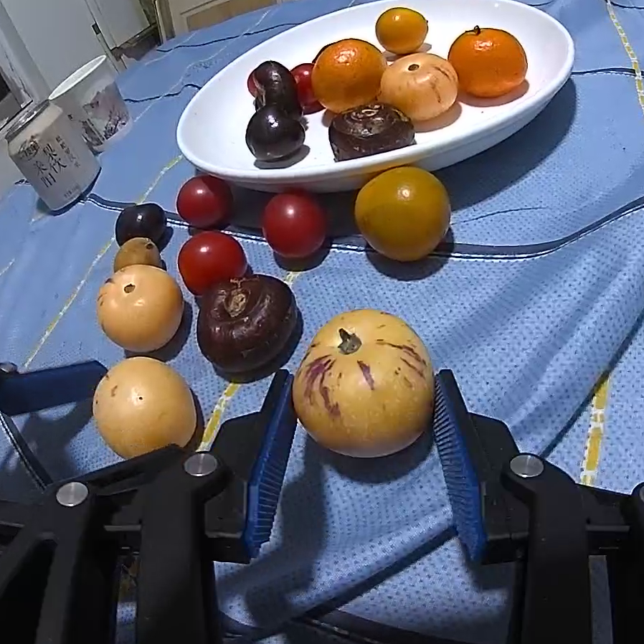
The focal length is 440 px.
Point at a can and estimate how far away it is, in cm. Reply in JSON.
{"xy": [49, 149], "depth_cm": 29.0}
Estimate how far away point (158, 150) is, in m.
0.329
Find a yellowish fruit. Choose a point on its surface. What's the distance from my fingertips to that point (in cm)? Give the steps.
Where the fingertips would meet: at (369, 392), depth: about 12.9 cm
Yellowish fruit: at (364, 379), depth: about 10.3 cm
Forward = object depth - fingertip depth = 10.3 - 12.9 = -2.6 cm
Right of the fingertips: about -0.1 cm
Down from the fingertips: about -1.1 cm
Straight-line distance = sqrt(forward^2 + right^2 + down^2) = sqrt((-2.6)^2 + (-0.1)^2 + (-1.1)^2) = 2.8 cm
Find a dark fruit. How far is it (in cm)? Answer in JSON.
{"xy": [249, 318], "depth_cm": 15.6}
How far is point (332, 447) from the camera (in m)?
0.107
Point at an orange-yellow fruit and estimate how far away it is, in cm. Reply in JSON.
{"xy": [488, 58], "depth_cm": 21.0}
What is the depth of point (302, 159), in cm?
23.8
